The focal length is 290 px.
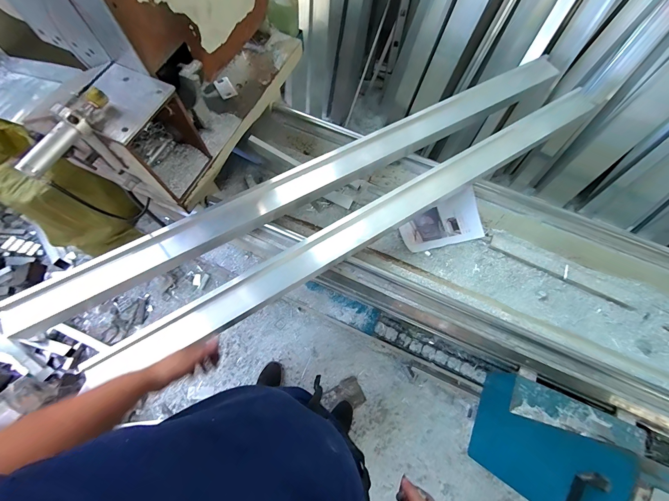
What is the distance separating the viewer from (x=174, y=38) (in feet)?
2.32

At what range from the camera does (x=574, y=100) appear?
1.04 m

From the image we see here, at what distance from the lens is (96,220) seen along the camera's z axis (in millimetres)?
1222

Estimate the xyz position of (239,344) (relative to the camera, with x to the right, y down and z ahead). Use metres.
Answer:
(-0.448, 0.441, 1.384)

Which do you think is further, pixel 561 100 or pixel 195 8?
pixel 561 100

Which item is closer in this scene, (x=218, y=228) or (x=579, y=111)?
(x=218, y=228)

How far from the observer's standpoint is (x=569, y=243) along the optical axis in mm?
1041

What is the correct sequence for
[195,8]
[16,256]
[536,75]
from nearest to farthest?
[195,8]
[536,75]
[16,256]

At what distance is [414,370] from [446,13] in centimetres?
150.2

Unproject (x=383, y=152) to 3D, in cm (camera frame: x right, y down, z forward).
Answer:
(16.5, -33.0, 98.6)

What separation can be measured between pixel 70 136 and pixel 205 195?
14.52 inches

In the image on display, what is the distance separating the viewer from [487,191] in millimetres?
1031

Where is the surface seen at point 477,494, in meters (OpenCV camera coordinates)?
(0.598, 1.024, 1.231)

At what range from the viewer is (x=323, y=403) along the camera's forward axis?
4.337 feet

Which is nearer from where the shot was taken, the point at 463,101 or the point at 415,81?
the point at 463,101

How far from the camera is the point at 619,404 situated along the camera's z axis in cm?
85.1

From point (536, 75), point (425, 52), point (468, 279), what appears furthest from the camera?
point (425, 52)

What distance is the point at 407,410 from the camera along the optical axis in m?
1.32

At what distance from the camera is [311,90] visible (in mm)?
1631

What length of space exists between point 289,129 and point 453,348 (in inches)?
40.93

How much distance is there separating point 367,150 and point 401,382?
1037mm

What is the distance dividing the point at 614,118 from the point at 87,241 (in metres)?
2.39

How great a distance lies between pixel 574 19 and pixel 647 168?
0.80 m
